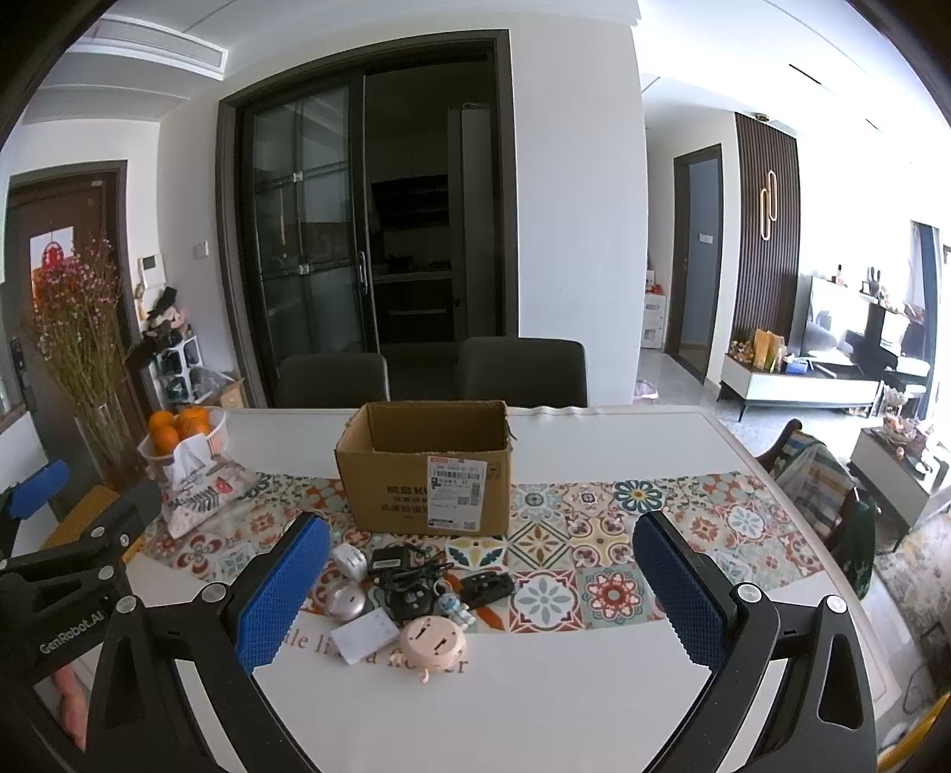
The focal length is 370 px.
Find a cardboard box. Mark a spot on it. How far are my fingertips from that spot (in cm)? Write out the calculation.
Where the fingertips would meet: pixel (483, 510), depth: about 12.9 cm
Cardboard box: pixel (467, 433), depth: about 61.1 cm
Ahead = object depth - fingertip depth = 61.1 - 12.9 = 48.2 cm
Right of the fingertips: about -2.3 cm
Down from the fingertips: about 0.3 cm
Distance = sqrt(ahead^2 + right^2 + down^2) = sqrt(48.2^2 + (-2.3)^2 + 0.3^2) = 48.3 cm
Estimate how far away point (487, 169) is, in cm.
151.1
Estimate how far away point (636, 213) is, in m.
1.373
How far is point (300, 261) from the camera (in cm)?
165.1
